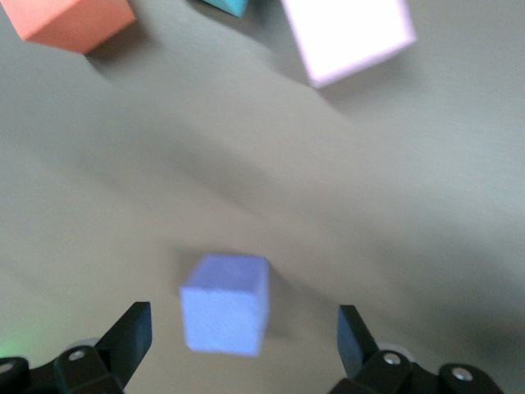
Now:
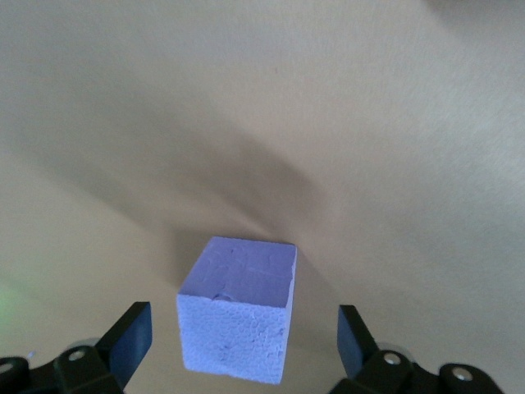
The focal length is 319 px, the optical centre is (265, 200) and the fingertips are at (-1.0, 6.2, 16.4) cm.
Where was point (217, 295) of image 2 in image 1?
[210, 289]
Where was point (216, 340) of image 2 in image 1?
[211, 323]
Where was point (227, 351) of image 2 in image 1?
[219, 332]
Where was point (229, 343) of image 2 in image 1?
[220, 325]
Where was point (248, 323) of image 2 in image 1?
[232, 308]
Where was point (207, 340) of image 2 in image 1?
[205, 324]
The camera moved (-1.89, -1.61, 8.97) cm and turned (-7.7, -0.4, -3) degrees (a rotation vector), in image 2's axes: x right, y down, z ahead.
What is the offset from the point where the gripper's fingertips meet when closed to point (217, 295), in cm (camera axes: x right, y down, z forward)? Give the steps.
Match in image 1: (210, 289)
Lens distortion: small
Corrected for the turn = (210, 289) rotated by (7.7, 0.4, 3) degrees = (210, 241)
Disparity in y = 241 - 295 = -54 px
Pixels from centre = 241 - 200 = 41 px
Depth = (focal length × move down - pixels from centre × move ahead) / disparity = (319 × (-1.61) - 41 × 8.97) / (-54) = (-513.59 - 367.77) / (-54) = -881.36 / (-54) = 16.3 cm
Right of the camera = (x - centre x) × depth / focal length = (217 - 265) × 16.3 / 319 = -2.5 cm
Down from the camera = (y - centre y) × depth / focal length = (295 - 200) × 16.3 / 319 = 4.9 cm
Offset = (right, down, depth) - fingertips = (-2.5, 4.9, 16.3) - (-1.0, 6.2, 16.4) = (-1.5, -1.3, -0.1) cm
If I closed now, would that point be between the fingertips? maybe
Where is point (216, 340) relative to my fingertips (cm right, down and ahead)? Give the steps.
Match in image 1: (211, 323)
Lens distortion: small
Corrected for the turn = (211, 323) rotated by (7.7, 0.4, 3) degrees = (210, 273)
Disparity in y = 273 - 340 = -67 px
Pixels from centre = 273 - 200 = 73 px
Depth = (focal length × move down - pixels from centre × move ahead) / disparity = (319 × (-1.61) - 73 × 8.97) / (-67) = (-513.59 - 654.81) / (-67) = -1168.4 / (-67) = 17.4 cm
Right of the camera = (x - centre x) × depth / focal length = (216 - 265) × 17.4 / 319 = -2.7 cm
Down from the camera = (y - centre y) × depth / focal length = (340 - 200) × 17.4 / 319 = 7.6 cm
Offset = (right, down, depth) - fingertips = (-2.7, 7.6, 17.4) - (-1.0, 6.2, 16.4) = (-1.7, 1.4, 1.0) cm
If I closed now, would that point be between the fingertips? maybe
